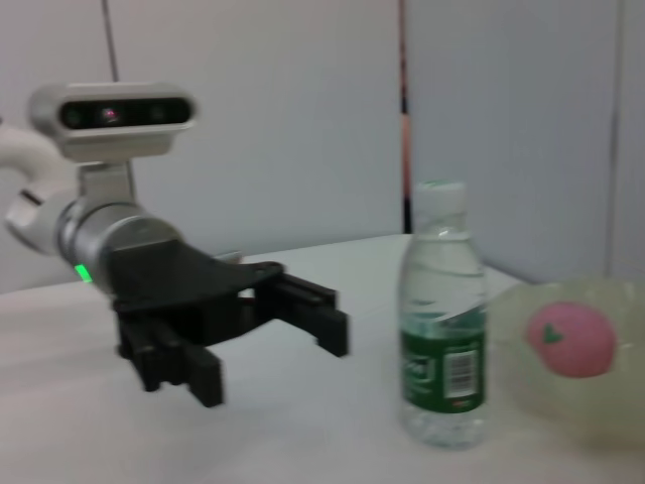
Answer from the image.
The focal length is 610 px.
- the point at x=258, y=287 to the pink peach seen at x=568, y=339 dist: 26 cm
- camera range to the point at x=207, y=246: 89 cm
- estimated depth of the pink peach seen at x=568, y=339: 48 cm
